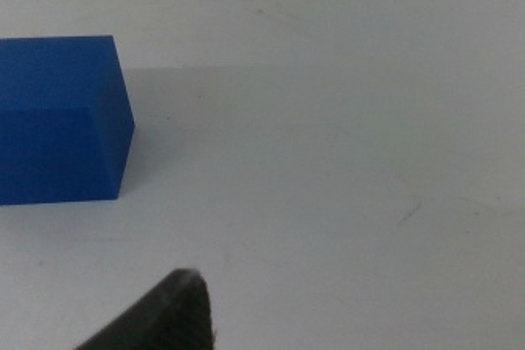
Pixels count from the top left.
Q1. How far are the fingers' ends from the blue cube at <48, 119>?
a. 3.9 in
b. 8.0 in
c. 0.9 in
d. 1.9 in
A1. b.

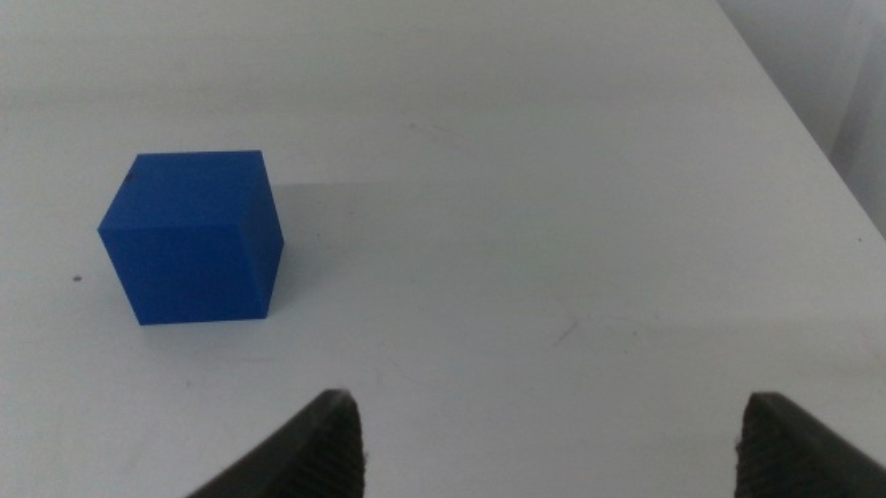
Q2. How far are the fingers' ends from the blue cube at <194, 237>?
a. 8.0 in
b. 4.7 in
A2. a.

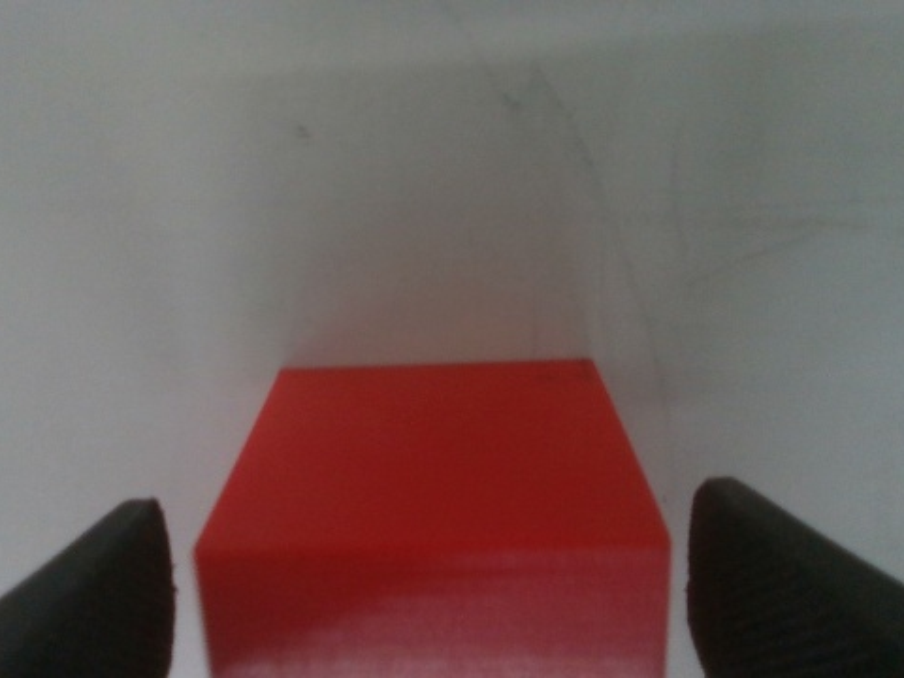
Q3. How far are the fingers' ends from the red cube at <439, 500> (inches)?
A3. 0.6 in

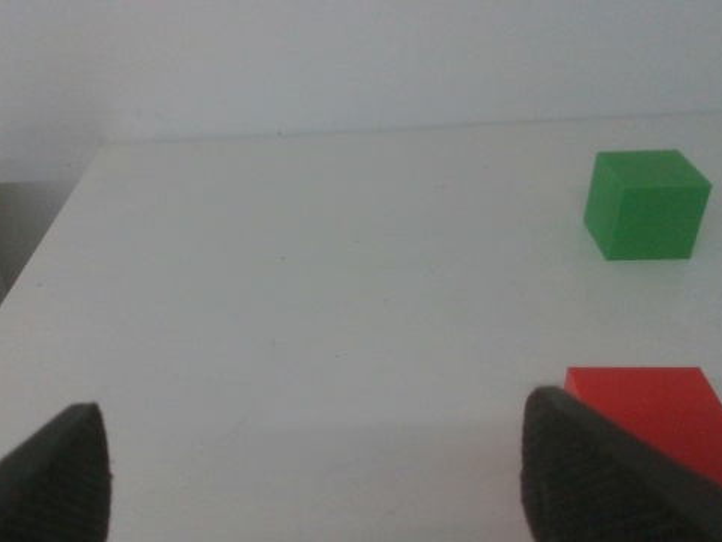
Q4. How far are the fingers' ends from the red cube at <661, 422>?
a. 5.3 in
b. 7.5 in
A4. b.

